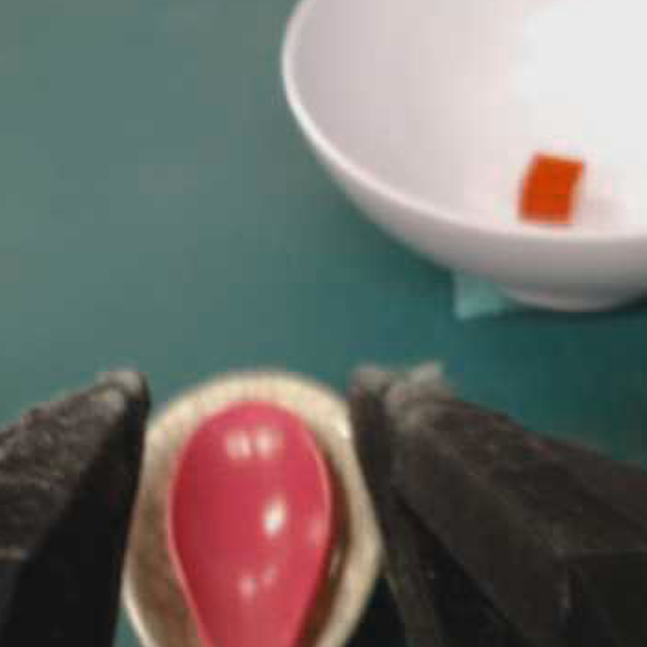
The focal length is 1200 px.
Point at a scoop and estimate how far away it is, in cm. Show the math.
Position in the image: (254, 494)
Edges: (182, 577), (322, 577)
Apparent size = 322 − 182 = 140 px
Real size ≈ 3.2 cm
Distance = focal length × real size ÷ apparent size = 1200 × 3.2 ÷ 140 = 27.4 cm
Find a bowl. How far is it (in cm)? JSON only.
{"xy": [487, 36], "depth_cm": 36.8}
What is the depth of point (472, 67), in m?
0.37
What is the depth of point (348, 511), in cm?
27.5
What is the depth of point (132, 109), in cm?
43.3
